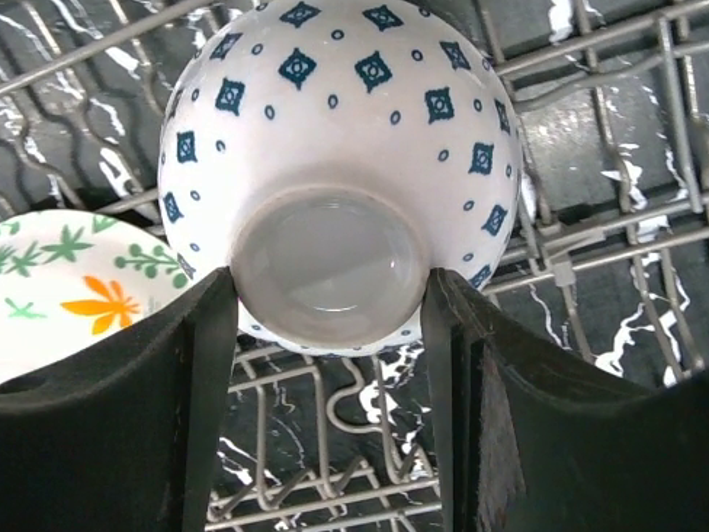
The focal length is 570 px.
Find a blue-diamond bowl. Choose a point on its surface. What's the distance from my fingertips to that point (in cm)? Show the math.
Where the fingertips would meet: at (334, 279), depth ~ 14.9 cm
Blue-diamond bowl: at (334, 137), depth ~ 13.4 cm
Forward = object depth - fingertip depth = 13.4 - 14.9 = -1.5 cm
Right of the fingertips ~ 0.1 cm
Down from the fingertips ~ -3.5 cm
Straight-line distance = sqrt(forward**2 + right**2 + down**2) = sqrt((-1.5)**2 + 0.1**2 + (-3.5)**2) = 3.8 cm
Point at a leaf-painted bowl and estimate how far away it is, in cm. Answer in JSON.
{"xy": [47, 295], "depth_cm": 19.9}
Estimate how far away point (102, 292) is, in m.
0.206
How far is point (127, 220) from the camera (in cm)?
23.4
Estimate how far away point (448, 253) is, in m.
0.146
